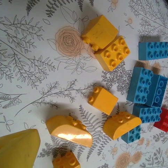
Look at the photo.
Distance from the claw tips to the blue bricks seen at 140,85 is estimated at 165mm.
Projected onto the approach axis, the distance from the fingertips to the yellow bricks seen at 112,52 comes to 130mm.
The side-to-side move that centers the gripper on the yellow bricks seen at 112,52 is 9mm to the right.
